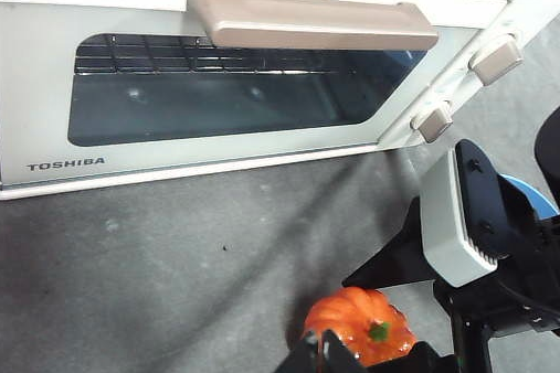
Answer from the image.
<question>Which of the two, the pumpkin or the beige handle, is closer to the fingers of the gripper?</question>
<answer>beige handle</answer>
